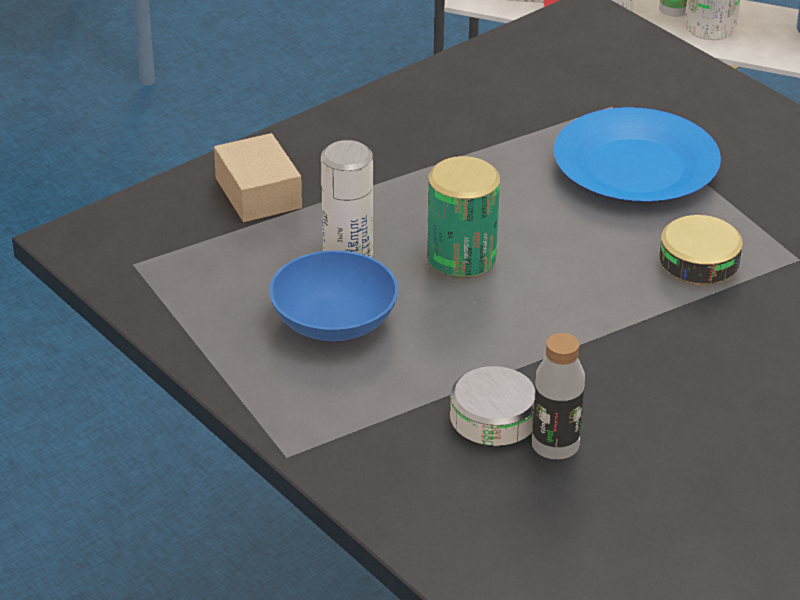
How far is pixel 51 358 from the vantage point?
3118 millimetres

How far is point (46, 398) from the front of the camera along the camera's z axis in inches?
119.82

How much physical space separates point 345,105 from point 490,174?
35.9 centimetres

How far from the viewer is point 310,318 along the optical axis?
2062 mm

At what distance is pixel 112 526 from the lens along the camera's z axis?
9.284 feet

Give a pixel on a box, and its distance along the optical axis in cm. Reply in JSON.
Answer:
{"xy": [258, 177], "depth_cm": 219.1}

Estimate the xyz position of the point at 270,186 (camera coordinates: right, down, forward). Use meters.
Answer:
(-0.141, -0.123, 2.186)

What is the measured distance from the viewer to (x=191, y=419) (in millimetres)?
3008

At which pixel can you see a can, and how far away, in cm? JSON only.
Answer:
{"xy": [493, 406], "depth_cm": 191.1}

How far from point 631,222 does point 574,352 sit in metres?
0.400

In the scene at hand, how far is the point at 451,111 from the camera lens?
2.378 meters

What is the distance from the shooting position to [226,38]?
3874 mm

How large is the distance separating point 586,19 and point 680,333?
63.1 cm

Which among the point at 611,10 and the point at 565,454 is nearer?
the point at 565,454

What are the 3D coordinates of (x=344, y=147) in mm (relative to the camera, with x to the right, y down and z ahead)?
(-57, -157, 2076)

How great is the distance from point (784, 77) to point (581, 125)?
5.109 ft

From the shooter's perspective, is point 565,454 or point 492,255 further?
point 492,255

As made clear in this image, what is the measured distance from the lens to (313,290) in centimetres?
209.0

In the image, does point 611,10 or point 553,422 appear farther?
point 611,10
